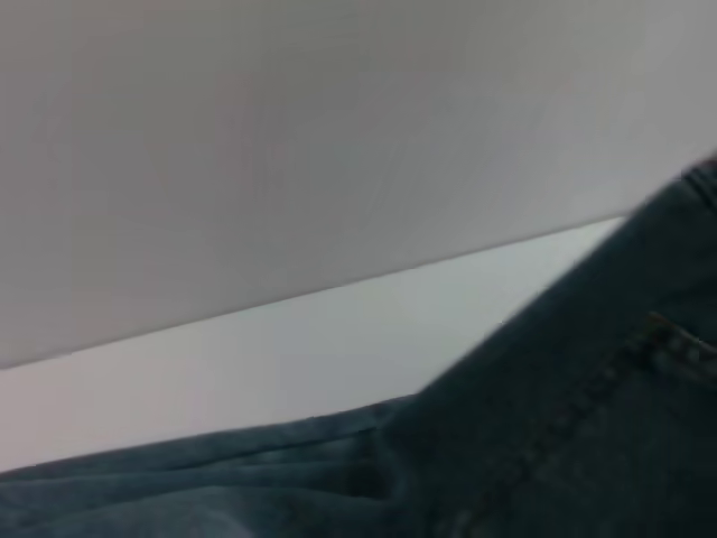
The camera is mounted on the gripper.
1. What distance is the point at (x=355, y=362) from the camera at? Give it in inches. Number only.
13.1
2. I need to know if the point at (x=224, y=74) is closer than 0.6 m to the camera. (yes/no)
Yes.
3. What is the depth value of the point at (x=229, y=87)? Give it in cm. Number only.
27.2
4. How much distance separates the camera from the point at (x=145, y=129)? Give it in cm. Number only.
26.2
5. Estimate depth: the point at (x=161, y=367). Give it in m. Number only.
0.305
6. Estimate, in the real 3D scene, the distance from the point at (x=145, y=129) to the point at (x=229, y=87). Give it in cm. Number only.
3.7
